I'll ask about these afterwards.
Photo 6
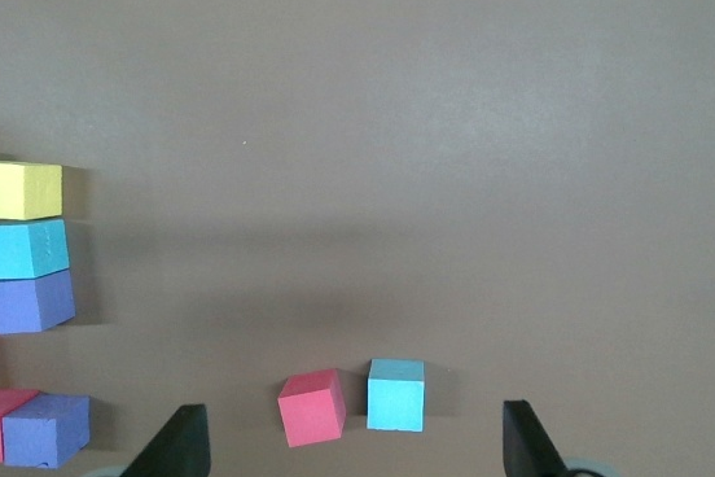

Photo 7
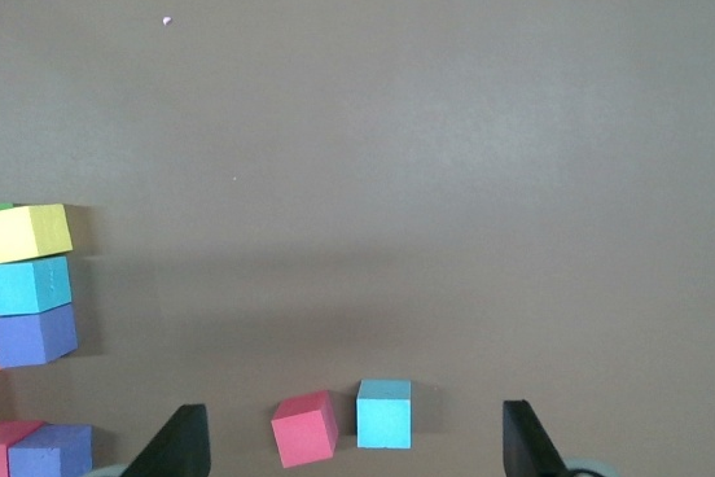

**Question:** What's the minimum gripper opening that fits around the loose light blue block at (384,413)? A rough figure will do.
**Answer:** 0.06 meters.

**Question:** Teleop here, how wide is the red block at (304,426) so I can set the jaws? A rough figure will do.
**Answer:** 0.07 meters.

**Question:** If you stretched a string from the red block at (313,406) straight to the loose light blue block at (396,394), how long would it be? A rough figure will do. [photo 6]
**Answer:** 0.09 meters.

